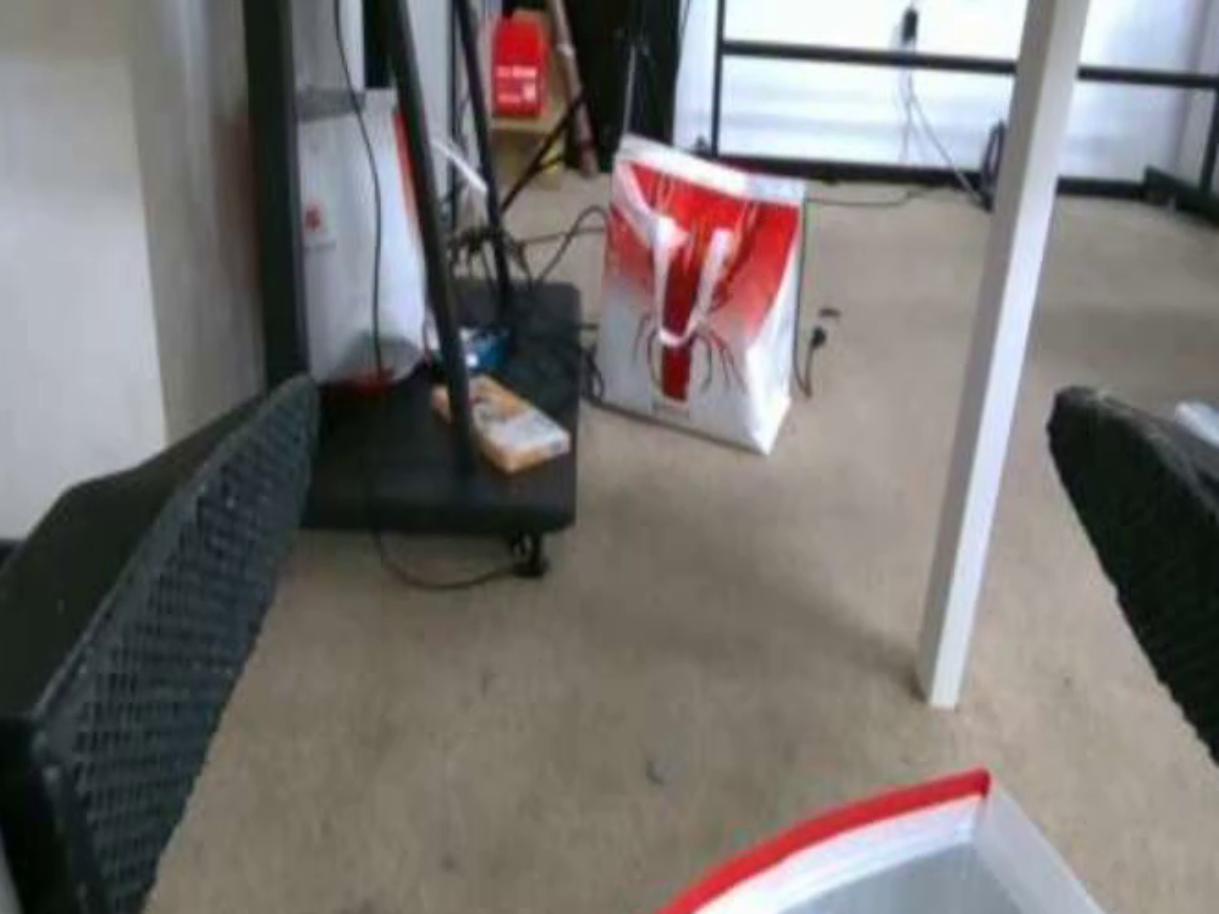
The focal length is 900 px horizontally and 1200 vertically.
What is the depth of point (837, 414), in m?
1.430
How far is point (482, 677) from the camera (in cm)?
88.0
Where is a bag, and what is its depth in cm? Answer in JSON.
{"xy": [695, 352], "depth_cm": 128.1}
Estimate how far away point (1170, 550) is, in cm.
9.8
